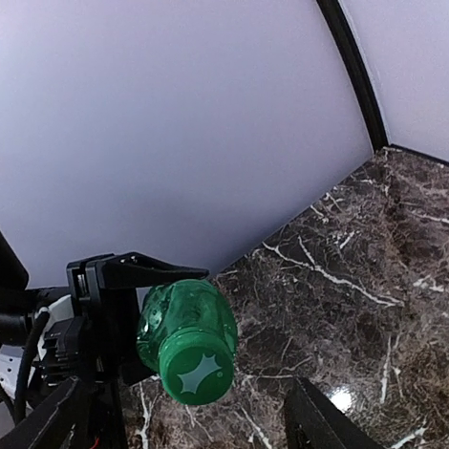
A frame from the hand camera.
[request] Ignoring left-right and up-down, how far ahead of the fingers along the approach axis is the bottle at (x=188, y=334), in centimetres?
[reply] ~3.5 centimetres
